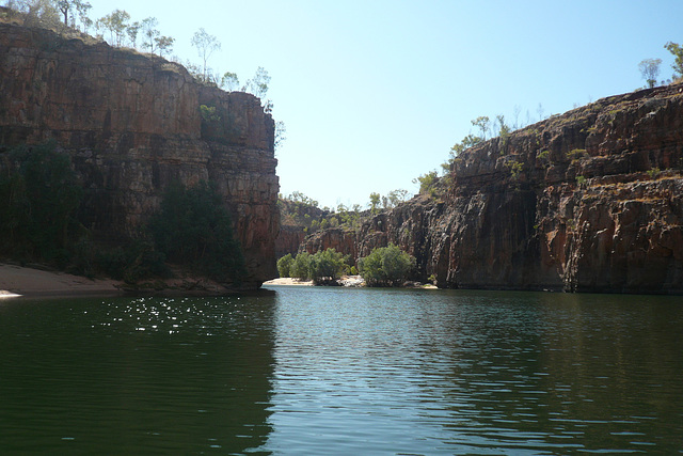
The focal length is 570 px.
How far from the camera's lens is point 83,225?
6950 cm

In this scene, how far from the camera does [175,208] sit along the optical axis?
71.9 meters

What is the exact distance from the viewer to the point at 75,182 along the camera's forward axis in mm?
64375

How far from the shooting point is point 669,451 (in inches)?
373

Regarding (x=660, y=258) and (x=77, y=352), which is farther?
(x=660, y=258)

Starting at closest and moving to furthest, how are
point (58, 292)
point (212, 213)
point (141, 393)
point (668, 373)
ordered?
point (141, 393), point (668, 373), point (58, 292), point (212, 213)

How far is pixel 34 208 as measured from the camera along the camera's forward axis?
6053 centimetres

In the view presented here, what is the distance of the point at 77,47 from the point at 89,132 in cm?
1216

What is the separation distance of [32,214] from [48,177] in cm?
437

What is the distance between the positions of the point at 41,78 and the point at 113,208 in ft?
66.0

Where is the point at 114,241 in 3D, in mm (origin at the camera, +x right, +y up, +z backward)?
(-29019, -1775, -73250)

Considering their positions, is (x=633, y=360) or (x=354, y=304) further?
(x=354, y=304)

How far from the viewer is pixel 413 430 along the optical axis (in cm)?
1075

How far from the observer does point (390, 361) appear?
19.3 metres

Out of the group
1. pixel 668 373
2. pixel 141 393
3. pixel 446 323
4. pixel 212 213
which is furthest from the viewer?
pixel 212 213

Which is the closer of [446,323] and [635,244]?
[446,323]

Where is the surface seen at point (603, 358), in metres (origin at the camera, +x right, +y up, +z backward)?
(9.15, -4.55, -19.98)

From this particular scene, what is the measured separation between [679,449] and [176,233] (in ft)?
214

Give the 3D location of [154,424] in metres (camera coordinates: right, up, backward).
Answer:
(-3.44, -3.60, -10.51)

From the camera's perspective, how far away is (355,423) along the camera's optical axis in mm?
11188

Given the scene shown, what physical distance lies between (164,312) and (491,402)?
27.8 metres

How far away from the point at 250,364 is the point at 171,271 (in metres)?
53.0

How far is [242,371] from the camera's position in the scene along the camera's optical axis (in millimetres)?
16656
